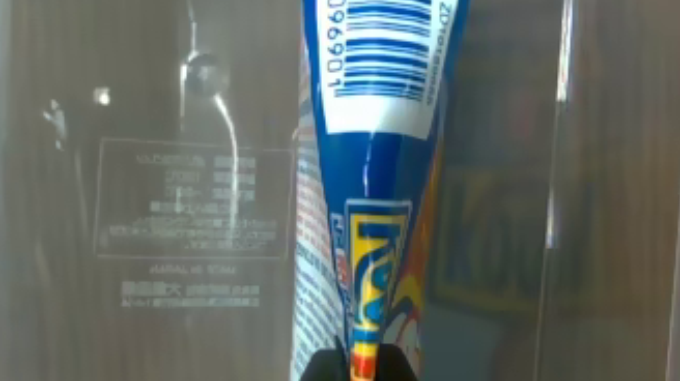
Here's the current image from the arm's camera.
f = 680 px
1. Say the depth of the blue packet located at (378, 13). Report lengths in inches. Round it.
It's 3 inches away.
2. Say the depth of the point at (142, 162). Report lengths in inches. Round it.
The camera is 7 inches from the point at (142, 162).
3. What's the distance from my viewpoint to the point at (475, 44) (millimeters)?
Depth: 193 millimeters.
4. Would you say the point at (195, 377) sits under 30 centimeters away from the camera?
yep
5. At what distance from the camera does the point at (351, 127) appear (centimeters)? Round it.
About 8 centimeters.
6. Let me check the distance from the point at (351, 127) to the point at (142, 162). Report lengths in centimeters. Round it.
I'd say 10 centimeters.
